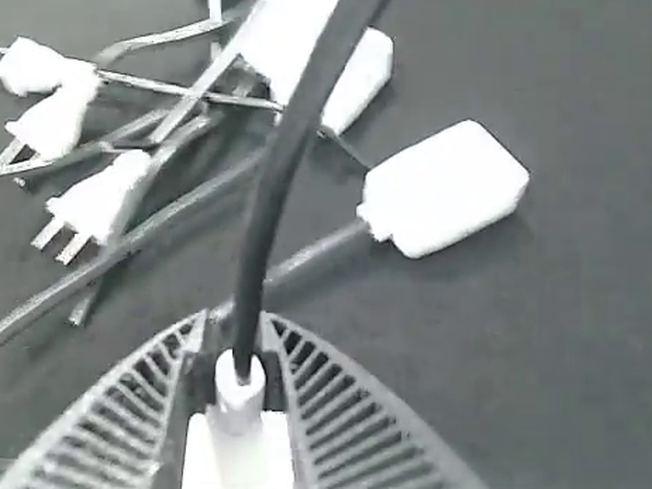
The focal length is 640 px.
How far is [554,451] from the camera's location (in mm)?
190

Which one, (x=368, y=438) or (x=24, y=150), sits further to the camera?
(x=24, y=150)

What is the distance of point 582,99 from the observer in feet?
0.881

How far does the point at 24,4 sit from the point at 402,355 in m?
0.248

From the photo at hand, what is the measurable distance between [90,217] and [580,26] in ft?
0.742

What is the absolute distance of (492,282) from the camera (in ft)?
0.724

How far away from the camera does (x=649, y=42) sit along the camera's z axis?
0.288 meters

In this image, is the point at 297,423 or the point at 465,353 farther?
the point at 465,353

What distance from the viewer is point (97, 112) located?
0.869ft

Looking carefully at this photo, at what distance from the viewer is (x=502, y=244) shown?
229mm

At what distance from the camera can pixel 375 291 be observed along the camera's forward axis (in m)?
0.218

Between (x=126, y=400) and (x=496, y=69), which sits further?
(x=496, y=69)

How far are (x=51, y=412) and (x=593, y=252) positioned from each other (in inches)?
7.36

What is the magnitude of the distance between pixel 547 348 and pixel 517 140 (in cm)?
8.8

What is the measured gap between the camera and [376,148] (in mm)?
253

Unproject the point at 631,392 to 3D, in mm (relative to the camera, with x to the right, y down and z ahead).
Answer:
(92, 45, 201)

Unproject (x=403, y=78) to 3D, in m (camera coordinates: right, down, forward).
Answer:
(0.033, -0.071, 0.275)
